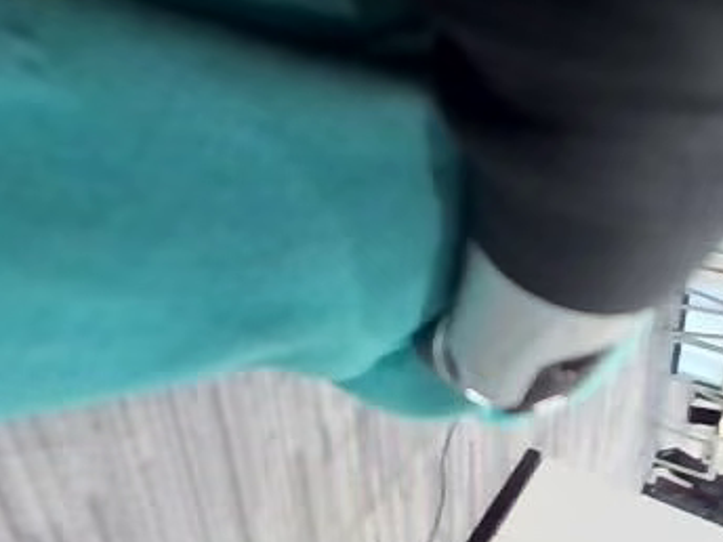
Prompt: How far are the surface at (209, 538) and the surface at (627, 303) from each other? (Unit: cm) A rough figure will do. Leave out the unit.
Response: 120

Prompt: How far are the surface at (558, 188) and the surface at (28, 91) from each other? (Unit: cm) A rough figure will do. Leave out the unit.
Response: 5

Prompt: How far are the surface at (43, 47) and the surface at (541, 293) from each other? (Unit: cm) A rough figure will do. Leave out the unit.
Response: 6

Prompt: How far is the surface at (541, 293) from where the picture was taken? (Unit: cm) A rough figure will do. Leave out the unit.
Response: 8

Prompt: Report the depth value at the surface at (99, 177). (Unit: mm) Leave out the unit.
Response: 67

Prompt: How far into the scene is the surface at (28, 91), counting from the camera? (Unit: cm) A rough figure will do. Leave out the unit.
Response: 6

